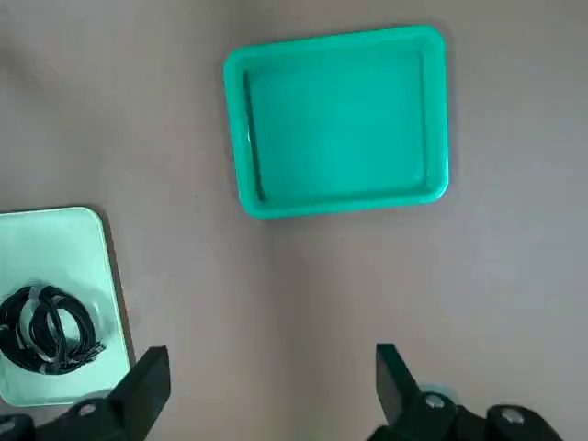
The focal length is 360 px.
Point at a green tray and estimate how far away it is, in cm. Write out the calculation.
Position in the image: (334, 119)
Endpoints: (230, 133), (448, 111)
Apparent size = sqrt((448 - 230)^2 + (133 - 111)^2) = 219 px
Physical size ≈ 33.7 cm
Depth = focal length * physical size / apparent size = 360 * 33.7 / 219 = 55.4 cm
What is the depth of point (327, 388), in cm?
66.2
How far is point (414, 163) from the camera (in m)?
0.574
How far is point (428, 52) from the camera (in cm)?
52.9
